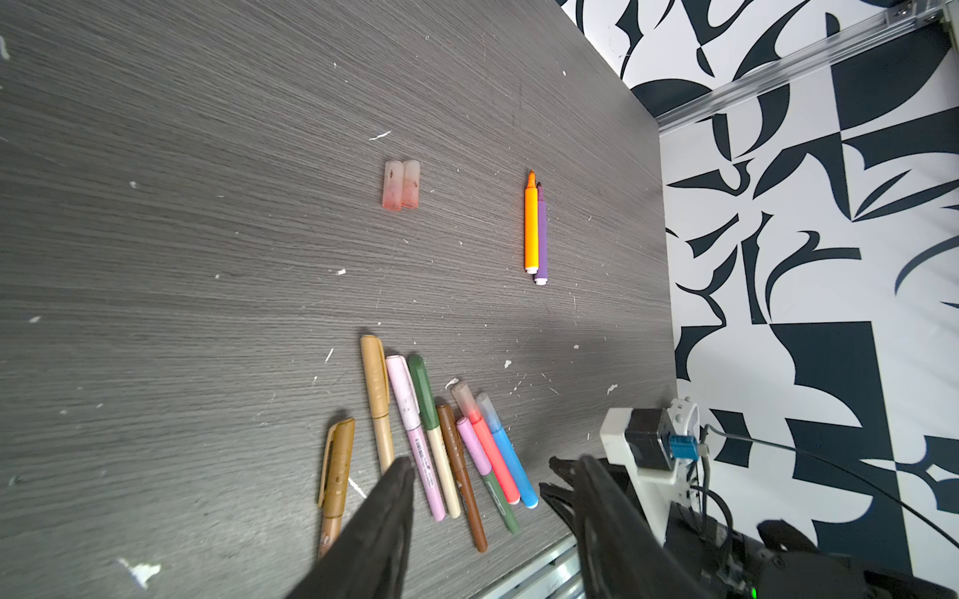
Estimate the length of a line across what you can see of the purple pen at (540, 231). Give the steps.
Real size: about 12.3 cm
Edge pixels: (540, 183), (540, 285)
Size in the image = 285 - 183 = 102 px
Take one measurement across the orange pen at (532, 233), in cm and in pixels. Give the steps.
Real size: about 12.3 cm
Edge pixels: (532, 170), (532, 273)
Size in the image = 273 - 170 = 103 px
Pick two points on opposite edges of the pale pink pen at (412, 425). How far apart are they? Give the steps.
Real size: about 13.7 cm
Edge pixels: (394, 355), (437, 520)
Size in the image = sqrt((437 - 394)^2 + (520 - 355)^2) = 171 px
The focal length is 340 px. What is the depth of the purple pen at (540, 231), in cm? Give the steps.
Distance from the camera = focal length * real size / size in the image = 340 * 12.3 / 102 = 41.0 cm
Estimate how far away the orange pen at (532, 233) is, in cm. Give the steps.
Distance from the camera = focal length * real size / size in the image = 340 * 12.3 / 103 = 40.6 cm
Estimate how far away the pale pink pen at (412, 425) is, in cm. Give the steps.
Distance from the camera = focal length * real size / size in the image = 340 * 13.7 / 171 = 27.2 cm
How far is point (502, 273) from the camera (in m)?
0.376
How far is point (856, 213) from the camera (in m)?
0.591
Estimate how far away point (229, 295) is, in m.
0.207
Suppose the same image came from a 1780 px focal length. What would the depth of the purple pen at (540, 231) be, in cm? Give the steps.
Distance from the camera = focal length * real size / size in the image = 1780 * 12.3 / 102 = 214.6 cm
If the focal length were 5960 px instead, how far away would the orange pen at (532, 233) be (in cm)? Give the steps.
Distance from the camera = focal length * real size / size in the image = 5960 * 12.3 / 103 = 711.7 cm
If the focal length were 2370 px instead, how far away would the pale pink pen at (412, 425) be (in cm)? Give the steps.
Distance from the camera = focal length * real size / size in the image = 2370 * 13.7 / 171 = 189.9 cm
